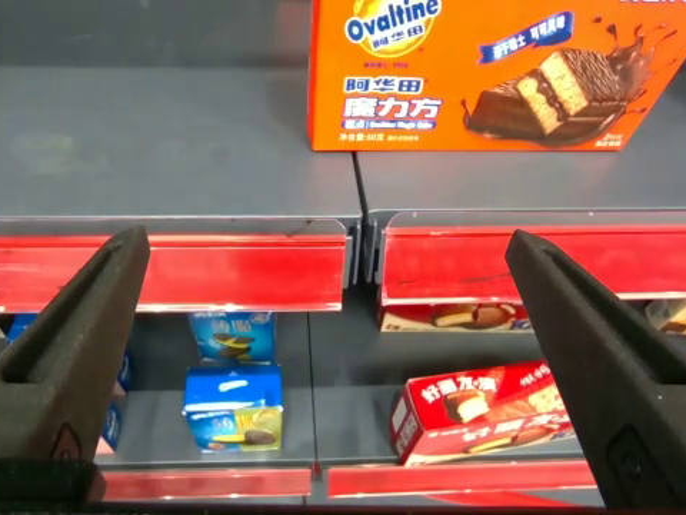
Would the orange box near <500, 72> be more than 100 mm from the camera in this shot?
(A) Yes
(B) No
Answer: (A) Yes
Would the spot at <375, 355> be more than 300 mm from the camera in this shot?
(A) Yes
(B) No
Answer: (A) Yes
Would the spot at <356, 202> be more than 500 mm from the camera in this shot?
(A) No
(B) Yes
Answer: (A) No
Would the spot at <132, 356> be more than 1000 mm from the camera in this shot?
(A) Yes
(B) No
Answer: (B) No
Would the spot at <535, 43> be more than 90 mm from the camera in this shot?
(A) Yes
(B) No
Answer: (A) Yes
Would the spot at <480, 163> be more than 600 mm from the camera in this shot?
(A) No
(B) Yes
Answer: (A) No
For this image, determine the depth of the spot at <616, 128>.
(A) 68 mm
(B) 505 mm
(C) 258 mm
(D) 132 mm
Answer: (C) 258 mm
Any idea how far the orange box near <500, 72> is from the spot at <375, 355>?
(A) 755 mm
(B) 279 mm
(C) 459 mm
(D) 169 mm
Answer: (C) 459 mm
